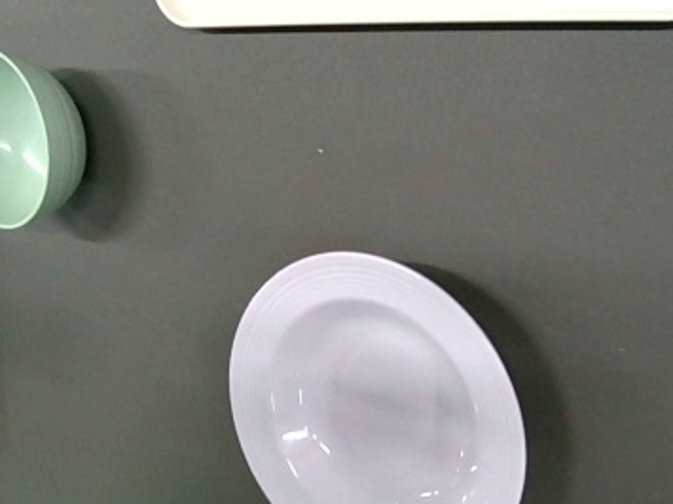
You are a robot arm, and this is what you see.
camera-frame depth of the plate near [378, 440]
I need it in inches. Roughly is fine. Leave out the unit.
19
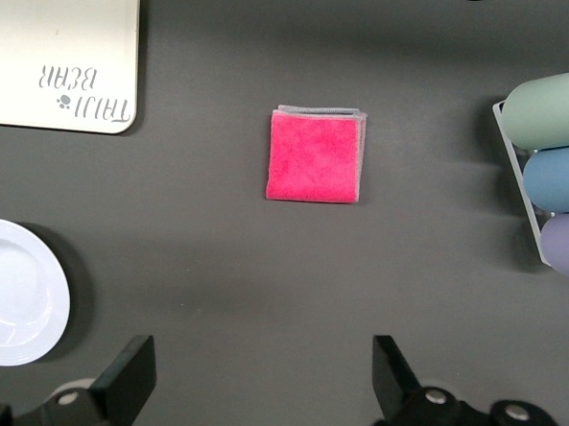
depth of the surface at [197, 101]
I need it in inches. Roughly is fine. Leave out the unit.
20
